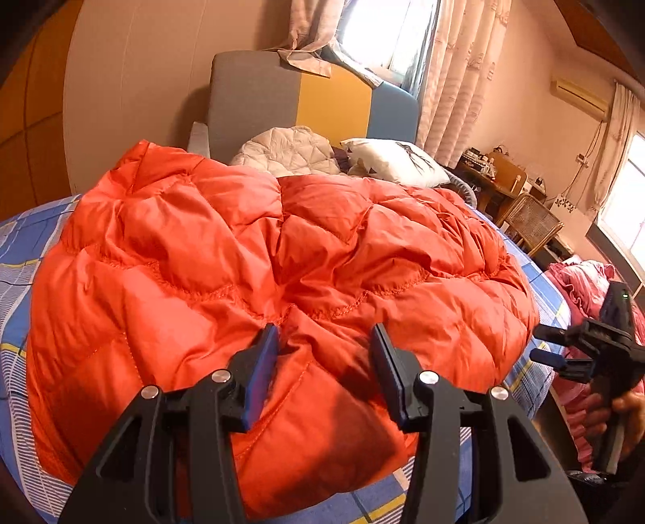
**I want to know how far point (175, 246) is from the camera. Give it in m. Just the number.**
0.114

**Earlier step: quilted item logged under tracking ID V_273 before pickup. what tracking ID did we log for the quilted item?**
V_273

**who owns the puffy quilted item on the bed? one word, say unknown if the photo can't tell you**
Unknown

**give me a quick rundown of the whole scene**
A bedroom seen from a wrist or hand-held camera, with black gripper jaws in front of a puffy red-orange quilted item on a blue plaid bed. Behind it are pale pillows and a grey, yellow and blue headboard. Off to the right are a wooden desk, a chair, curtained windows and a hand holding another black gripper.

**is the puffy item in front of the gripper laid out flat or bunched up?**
bunched up

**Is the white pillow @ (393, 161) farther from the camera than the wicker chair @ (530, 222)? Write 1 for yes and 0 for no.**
0

